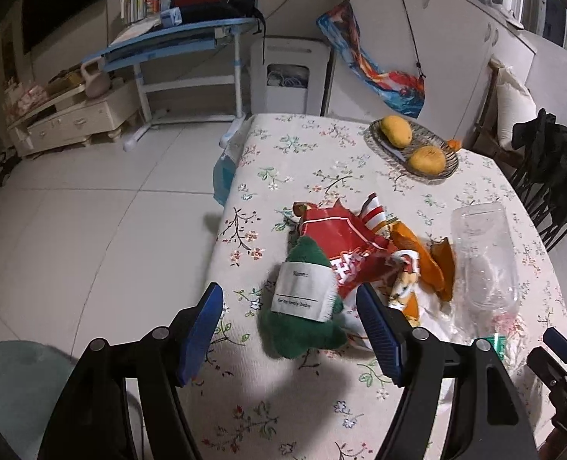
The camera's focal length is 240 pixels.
Q: How far apart are pixel (344, 106) and pixel (388, 223) in real space, point to point? A rough figure will do. Don't use digits.
A: Forty inches
Q: how far apart pixel (181, 233) and pixel (246, 364)
A rough figure will do. Don't use digits.
A: Twenty-six inches
Q: Camera distance of pixel (388, 223)? A rough figure will do. Don't use digits.
A: Eight inches
Q: I need to know: is pixel (181, 233) nearer the camera than pixel (113, 140) is?
A: Yep
